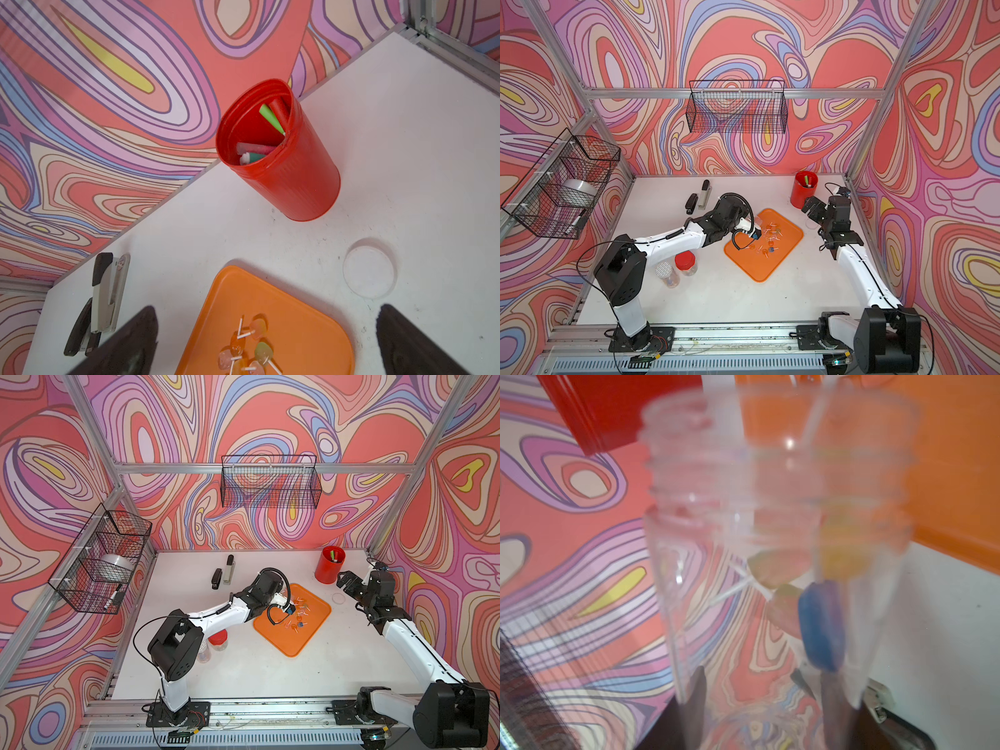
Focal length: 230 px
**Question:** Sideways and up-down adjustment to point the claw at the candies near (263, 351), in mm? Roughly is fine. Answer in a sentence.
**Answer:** To line the gripper up with the candies near (263, 351), it should move 8 mm left and 210 mm down.

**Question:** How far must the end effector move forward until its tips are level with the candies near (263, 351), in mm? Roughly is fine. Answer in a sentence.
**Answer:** Looking down the gripper's axis, the fingertips are behind the candies near (263, 351) by 106 mm.

